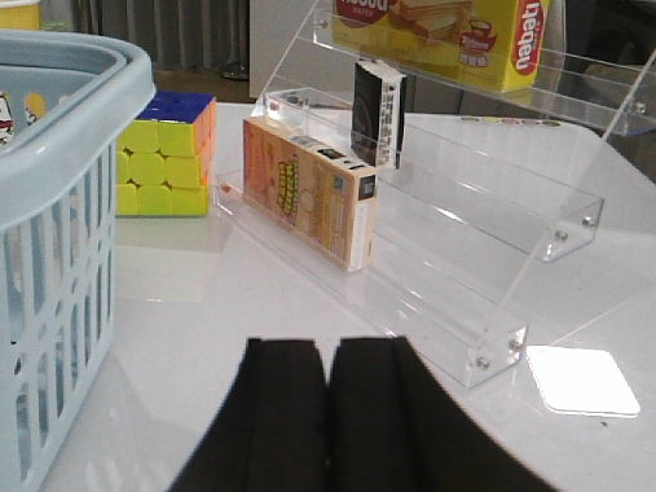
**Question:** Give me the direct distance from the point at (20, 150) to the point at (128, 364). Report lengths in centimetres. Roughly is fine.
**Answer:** 22 cm

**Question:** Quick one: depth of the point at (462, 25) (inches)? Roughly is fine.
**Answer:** 18 in

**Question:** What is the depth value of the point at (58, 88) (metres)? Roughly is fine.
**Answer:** 0.35 m

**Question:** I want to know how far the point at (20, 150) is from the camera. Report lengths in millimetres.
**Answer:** 197 mm

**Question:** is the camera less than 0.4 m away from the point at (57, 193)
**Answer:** yes

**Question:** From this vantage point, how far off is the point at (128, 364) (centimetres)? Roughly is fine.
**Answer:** 40 cm

